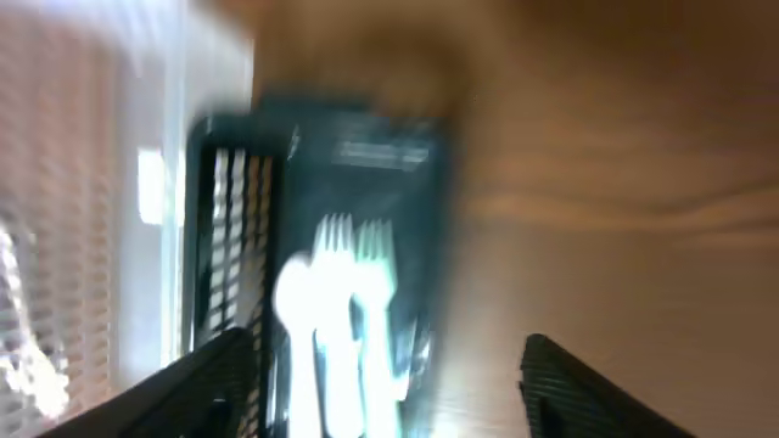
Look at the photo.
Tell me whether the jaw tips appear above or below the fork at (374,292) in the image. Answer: In the image, the jaw tips are below the fork at (374,292).
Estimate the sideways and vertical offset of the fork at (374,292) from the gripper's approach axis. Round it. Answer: Move 1cm to the left and 9cm down.
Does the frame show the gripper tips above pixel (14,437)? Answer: Yes.
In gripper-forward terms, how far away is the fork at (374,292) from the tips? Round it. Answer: Looks like 16cm.
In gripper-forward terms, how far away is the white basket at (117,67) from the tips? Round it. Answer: Looks like 24cm.
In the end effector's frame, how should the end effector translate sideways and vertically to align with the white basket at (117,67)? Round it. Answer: Go 20cm to the left and 5cm up.
